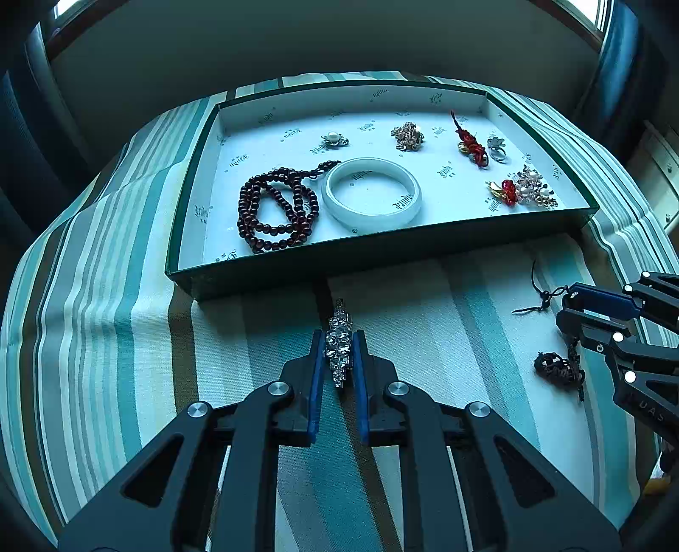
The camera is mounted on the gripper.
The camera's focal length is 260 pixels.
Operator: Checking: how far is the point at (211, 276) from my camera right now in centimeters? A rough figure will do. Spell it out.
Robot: Twelve centimetres
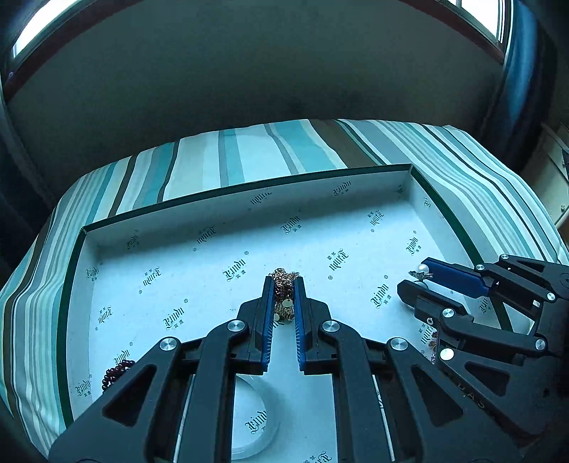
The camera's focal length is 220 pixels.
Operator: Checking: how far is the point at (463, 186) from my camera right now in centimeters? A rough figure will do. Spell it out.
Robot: Twenty-three centimetres
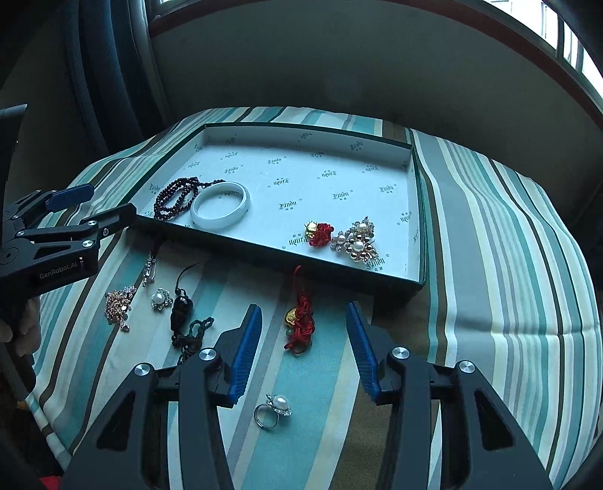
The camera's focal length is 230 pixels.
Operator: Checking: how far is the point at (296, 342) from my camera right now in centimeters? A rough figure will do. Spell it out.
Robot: Sixteen centimetres
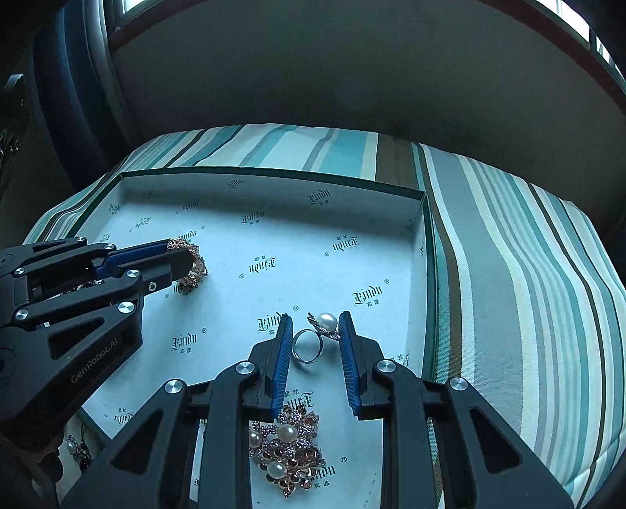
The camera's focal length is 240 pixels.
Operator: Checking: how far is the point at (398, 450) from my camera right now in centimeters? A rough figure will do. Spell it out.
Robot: Four centimetres
